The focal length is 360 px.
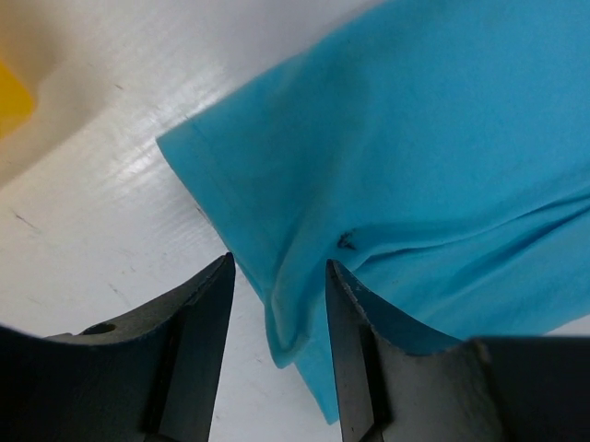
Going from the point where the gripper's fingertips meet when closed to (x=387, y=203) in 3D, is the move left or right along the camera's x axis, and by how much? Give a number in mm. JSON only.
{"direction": "right", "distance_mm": 53}

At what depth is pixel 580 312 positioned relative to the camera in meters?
0.21

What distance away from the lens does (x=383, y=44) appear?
0.510ft

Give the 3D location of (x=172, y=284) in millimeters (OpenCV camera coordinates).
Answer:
(-64, 32, 192)

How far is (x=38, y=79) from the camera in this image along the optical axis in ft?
0.50

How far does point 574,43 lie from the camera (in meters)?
0.16

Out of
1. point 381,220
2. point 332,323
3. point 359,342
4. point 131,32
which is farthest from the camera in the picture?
point 381,220

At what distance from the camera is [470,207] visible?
187mm

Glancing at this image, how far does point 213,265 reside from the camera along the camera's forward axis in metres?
0.13

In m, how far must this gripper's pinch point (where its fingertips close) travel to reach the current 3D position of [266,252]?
0.04

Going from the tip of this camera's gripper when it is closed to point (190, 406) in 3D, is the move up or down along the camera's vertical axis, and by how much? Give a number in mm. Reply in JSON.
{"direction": "down", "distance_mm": 29}

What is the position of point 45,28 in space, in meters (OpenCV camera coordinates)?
(-0.101, -0.080, 0.146)

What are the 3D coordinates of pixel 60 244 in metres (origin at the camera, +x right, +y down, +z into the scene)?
(-0.116, 0.011, 0.178)

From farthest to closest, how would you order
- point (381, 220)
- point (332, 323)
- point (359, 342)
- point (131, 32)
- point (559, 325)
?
point (559, 325)
point (381, 220)
point (131, 32)
point (332, 323)
point (359, 342)

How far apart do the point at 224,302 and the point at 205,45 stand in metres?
0.11

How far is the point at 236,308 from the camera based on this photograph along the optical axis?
0.20 m

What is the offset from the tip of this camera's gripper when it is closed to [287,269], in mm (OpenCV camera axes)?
(3, 6, 35)

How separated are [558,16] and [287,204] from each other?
147mm

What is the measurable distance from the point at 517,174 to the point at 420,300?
83 millimetres

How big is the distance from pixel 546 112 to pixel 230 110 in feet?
0.50

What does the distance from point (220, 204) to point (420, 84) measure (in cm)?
10.8

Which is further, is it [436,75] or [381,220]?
[381,220]

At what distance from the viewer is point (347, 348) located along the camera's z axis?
91 millimetres

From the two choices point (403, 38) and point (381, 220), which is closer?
point (403, 38)

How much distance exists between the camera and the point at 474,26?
15.7 cm

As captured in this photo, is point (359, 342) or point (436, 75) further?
point (436, 75)

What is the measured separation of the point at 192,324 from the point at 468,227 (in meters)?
0.15
